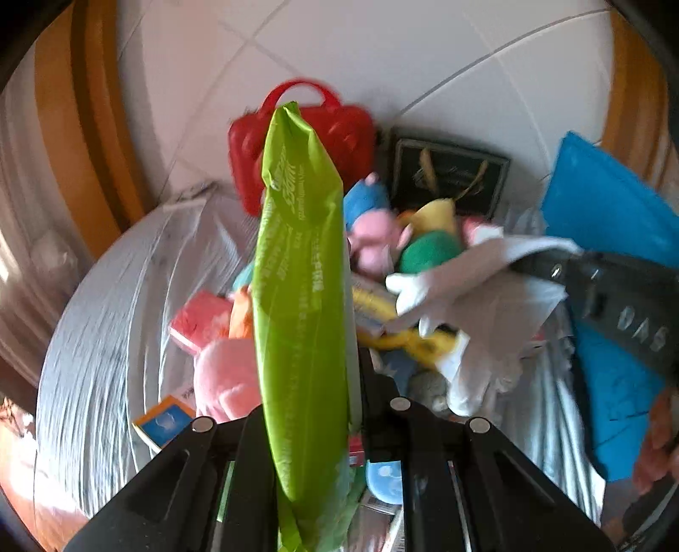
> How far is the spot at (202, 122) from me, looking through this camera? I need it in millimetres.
533 millimetres, roughly.
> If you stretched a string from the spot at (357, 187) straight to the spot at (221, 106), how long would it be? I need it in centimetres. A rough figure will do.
Best guess: 46 centimetres.
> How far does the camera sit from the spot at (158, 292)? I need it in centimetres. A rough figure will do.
That's 39 centimetres.
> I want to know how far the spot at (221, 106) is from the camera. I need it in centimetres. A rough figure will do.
I'd say 51 centimetres.
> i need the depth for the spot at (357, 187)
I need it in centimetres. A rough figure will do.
Roughly 41 centimetres.
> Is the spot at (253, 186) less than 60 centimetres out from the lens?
Yep
